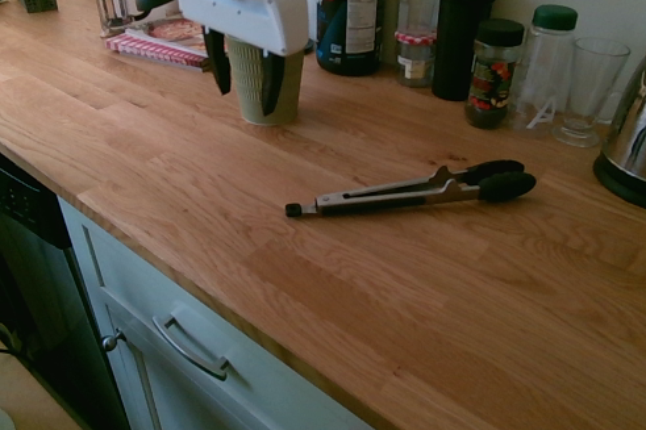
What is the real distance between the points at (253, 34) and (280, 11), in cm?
6.3
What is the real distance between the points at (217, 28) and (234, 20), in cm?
3.8
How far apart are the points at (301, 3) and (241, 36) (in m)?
0.090
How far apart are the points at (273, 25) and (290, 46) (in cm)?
3.0
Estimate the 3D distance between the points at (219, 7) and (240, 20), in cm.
3.7
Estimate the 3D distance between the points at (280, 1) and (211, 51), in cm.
16.9
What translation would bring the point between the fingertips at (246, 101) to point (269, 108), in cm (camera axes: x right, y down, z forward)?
3.3, 1.2, -3.5
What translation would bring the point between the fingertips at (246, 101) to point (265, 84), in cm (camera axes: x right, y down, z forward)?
3.1, -1.5, -6.0
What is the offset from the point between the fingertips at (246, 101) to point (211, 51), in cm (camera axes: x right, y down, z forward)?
-4.5, -6.4, -1.5
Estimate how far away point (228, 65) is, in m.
0.698
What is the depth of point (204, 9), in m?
0.637
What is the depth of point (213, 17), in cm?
63.1
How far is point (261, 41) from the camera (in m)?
0.592
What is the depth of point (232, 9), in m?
0.602
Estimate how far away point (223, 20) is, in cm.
62.2
